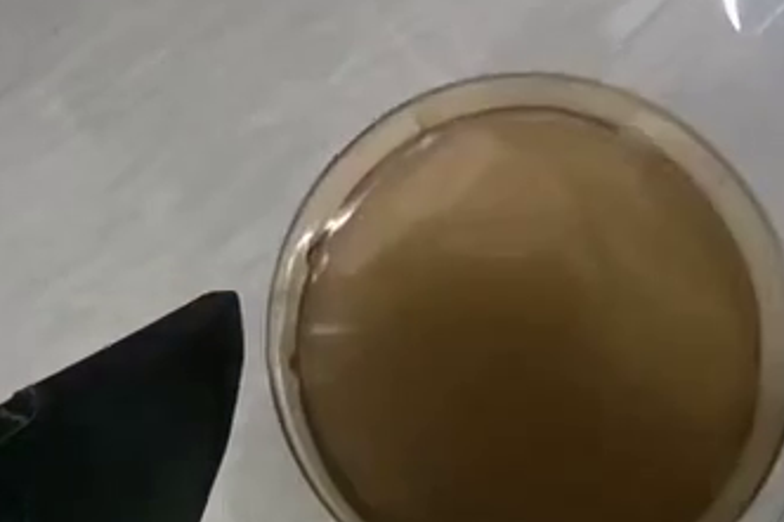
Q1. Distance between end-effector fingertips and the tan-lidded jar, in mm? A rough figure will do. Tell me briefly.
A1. Around 23 mm to the tan-lidded jar.

